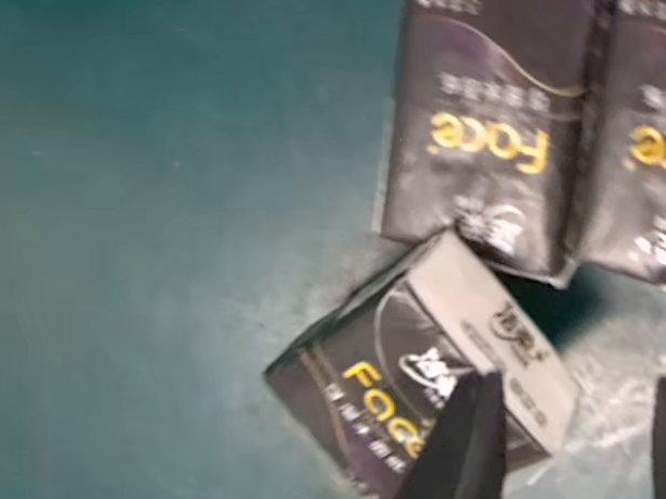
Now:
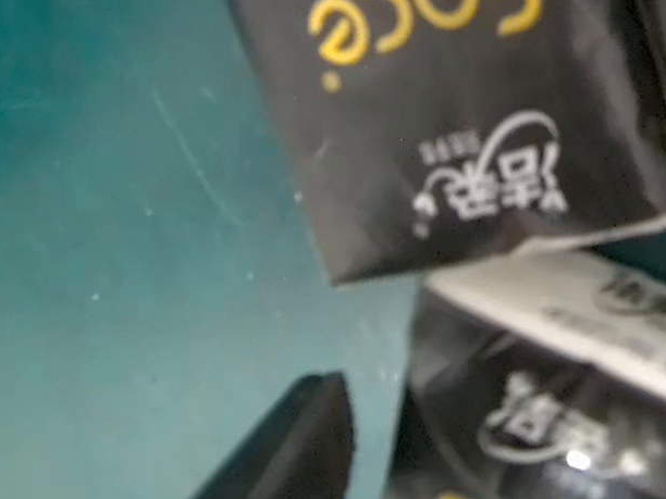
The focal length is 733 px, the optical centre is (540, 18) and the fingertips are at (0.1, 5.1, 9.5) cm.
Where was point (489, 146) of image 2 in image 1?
[490, 212]
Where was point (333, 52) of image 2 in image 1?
[440, 138]
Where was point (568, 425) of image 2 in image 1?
[446, 379]
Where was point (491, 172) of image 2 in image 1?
[486, 223]
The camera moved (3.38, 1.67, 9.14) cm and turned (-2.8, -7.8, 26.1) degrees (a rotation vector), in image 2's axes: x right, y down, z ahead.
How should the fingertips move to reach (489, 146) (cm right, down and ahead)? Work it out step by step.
In image 1: (490, 212)
Lens distortion: small
Corrected for the turn = (490, 212) rotated by (2.8, 7.8, -26.1) degrees = (669, 156)
Parallax in x = 669 - 489 = 180 px
Pixels from centre = 669 - 540 = 129 px
Depth = (focal length × move right - pixels from centre × move ahead) / parallax = (733 × 3.38 - 129 × 9.14) / 180 = (2477.54 - 1179.06) / 180 = 1298.48 / 180 = 7.2 cm
Right of the camera = (x - centre x) × depth / focal length = (489 - 540) × 7.2 / 733 = -0.5 cm
Down from the camera = (y - centre y) × depth / focal length = (146 - 18) × 7.2 / 733 = 1.3 cm
From the fingertips = (right, down, depth) - fingertips = (-0.5, 1.3, 7.2) - (0.1, 5.1, 9.5) = (-0.6, -3.8, -2.3) cm
Is that point where the fingertips would close? no
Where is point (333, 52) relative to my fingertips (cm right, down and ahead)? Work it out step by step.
In image 1: (440, 138)
Lens distortion: small
Corrected for the turn = (440, 138) rotated by (2.8, 7.8, -26.1) degrees = (592, 111)
Parallax in x = 592 - 333 = 259 px
Pixels from centre = 592 - 540 = 52 px
Depth = (focal length × move right - pixels from centre × move ahead) / parallax = (733 × 3.38 - 52 × 9.14) / 259 = (2477.54 - 475.28) / 259 = 2002.26 / 259 = 7.7 cm
Right of the camera = (x - centre x) × depth / focal length = (333 - 540) × 7.7 / 733 = -2.2 cm
Down from the camera = (y - centre y) × depth / focal length = (52 - 18) × 7.7 / 733 = 0.4 cm
From the fingertips = (right, down, depth) - fingertips = (-2.2, 0.4, 7.7) - (0.1, 5.1, 9.5) = (-2.3, -4.7, -1.8) cm
Is that point where the fingertips would close? no
